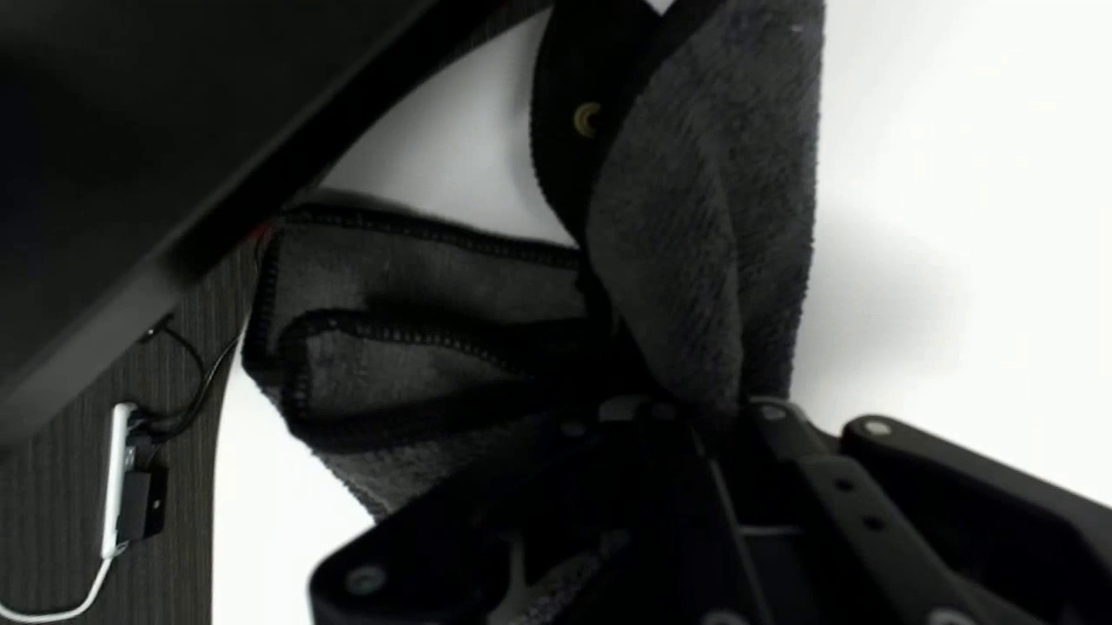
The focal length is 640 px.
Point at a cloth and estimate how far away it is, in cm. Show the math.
Location: (434, 328)
Opposite edges: (252, 315), (815, 170)
Apparent span = √((815 - 252)² + (315 - 170)²) = 581 px
True span ≈ 14.3 cm
Distance from the camera = focal length × true span / apparent span = 640 × 14.3 / 581 = 15.8 cm
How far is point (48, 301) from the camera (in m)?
0.097
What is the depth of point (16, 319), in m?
0.098
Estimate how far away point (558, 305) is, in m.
0.175
